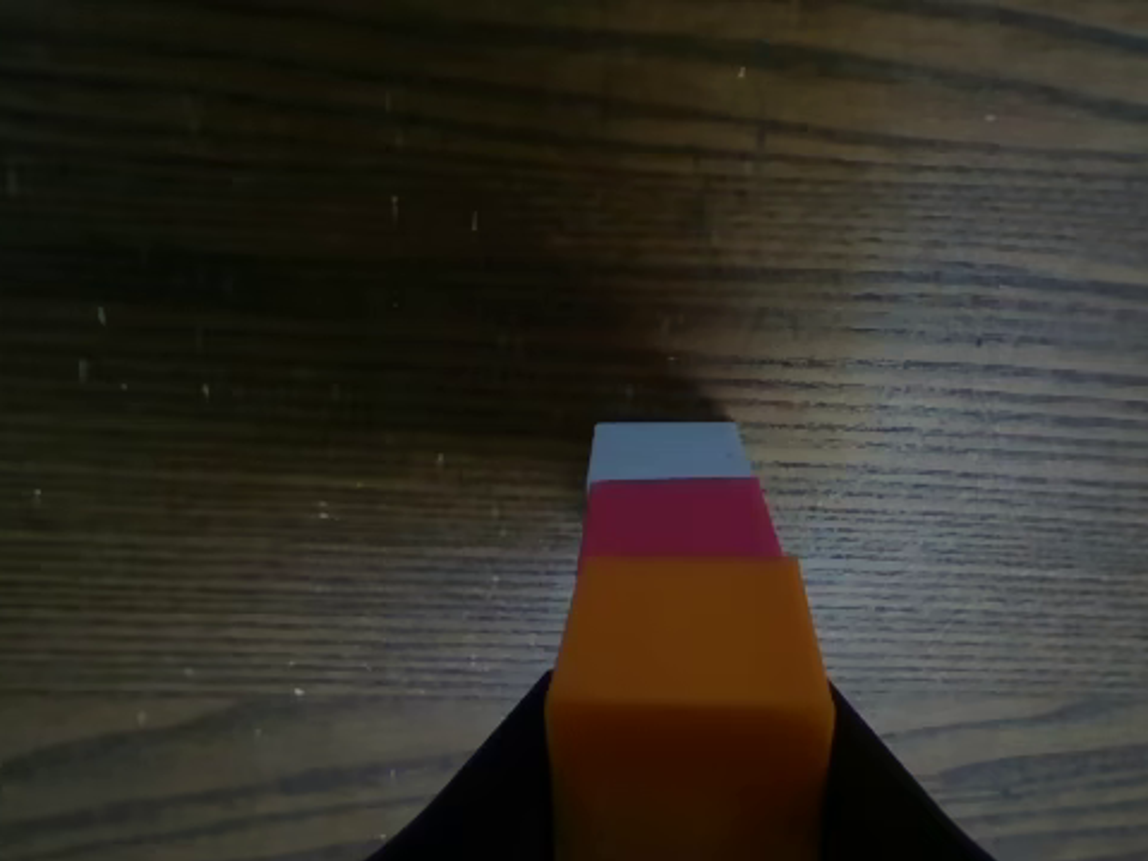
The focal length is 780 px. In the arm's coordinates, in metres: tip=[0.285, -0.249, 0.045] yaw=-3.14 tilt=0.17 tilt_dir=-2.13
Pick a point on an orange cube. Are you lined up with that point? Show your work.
Orange cube: pixel (691, 672)
Spot straight below the gripper: (679, 719)
Gap right in the picture ≈ 0.000 m
Gap up in the picture ≈ 0.017 m
Picture right, in the arm's axes = (cos(yaw), sin(yaw)) = (cos(-3.14), sin(-3.14)) = (-1.000, -0.002)
Picture up, in the arm's axes = (-sin(yaw), cos(yaw)) = (0.002, -1.000)
Move = gap right × picture right + gap up × picture up = 0.000 × (-1.000, -0.002) + 0.017 × (0.002, -1.000) = (0.000, -0.017) m
Target = tip + move = (0.285, -0.249) + (0.000, -0.017) = (0.285, -0.266) m
Distance to move = √(0.000² + (-0.017)²) = 0.017 m
Lined up (within 0.02 m)? 0.017 < 0.02, so yes
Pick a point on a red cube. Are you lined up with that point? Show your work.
Red cube: pixel (674, 519)
Spot straight below the gripper: (679, 719)
Gap right in the picture ≈ 0.000 m
Gap up in the picture ≈ 0.020 m
Picture right, in the arm's axes = (cos(yaw), sin(yaw)) = (cos(-3.14), sin(-3.14)) = (-1.000, -0.002)
Picture up, in the arm's axes = (-sin(yaw), cos(yaw)) = (0.002, -1.000)
Move = gap right × picture right + gap up × picture up = 0.000 × (-1.000, -0.002) + 0.020 × (0.002, -1.000) = (0.000, -0.020) m
Target = tip + move = (0.285, -0.249) + (0.000, -0.020) = (0.285, -0.269) m
Distance to move = √(0.000² + (-0.020)²) = 0.02000 m
Lined up (within 0.02 m)? 0.02000 ≥ 0.02, so no
